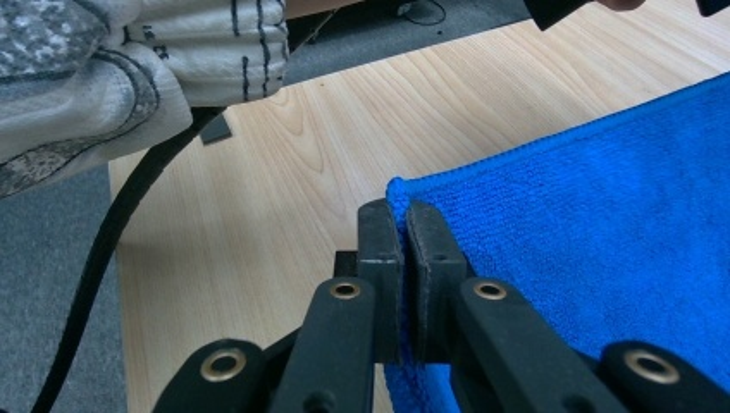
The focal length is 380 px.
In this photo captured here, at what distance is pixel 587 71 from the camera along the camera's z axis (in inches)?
12.18

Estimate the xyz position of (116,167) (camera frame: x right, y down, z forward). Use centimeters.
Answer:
(-17.0, -2.6, 25.5)

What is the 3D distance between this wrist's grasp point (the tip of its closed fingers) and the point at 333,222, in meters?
0.114

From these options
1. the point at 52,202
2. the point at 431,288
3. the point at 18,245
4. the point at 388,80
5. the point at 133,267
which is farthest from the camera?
the point at 52,202

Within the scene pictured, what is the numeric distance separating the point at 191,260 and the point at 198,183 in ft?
0.189

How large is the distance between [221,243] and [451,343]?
0.566 feet

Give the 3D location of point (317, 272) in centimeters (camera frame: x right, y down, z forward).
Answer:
(-2.5, 3.6, 20.4)

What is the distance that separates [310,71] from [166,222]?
1221 mm

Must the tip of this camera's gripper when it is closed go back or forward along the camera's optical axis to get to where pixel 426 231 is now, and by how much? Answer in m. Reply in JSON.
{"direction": "back", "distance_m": 0.024}

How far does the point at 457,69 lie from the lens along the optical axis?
12.34 inches

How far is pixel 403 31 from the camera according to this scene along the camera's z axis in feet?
4.839

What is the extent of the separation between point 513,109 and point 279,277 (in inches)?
8.28

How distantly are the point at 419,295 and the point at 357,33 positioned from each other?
1.564 meters

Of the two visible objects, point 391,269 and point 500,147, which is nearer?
point 391,269

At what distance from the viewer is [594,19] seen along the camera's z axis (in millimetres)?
359

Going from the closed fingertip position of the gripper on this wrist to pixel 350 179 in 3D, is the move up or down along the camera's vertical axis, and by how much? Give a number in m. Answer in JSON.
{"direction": "up", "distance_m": 0.023}

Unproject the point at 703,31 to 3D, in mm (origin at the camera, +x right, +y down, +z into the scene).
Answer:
(312, -160, 343)

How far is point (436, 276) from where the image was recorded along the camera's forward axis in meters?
0.075

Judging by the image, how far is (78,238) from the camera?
96.4 centimetres

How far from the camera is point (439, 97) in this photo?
29.2 centimetres

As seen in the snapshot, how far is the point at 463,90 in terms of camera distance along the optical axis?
0.297 m

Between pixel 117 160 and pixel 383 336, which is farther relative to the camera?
pixel 117 160

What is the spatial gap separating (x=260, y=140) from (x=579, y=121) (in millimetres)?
232

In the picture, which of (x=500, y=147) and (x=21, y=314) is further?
(x=21, y=314)

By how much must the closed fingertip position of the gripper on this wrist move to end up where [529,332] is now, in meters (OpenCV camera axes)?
(0.017, 0.013, -0.055)

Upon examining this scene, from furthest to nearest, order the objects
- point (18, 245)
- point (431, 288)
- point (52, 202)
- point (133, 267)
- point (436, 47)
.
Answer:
point (52, 202) → point (18, 245) → point (436, 47) → point (133, 267) → point (431, 288)

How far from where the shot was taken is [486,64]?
12.49 inches
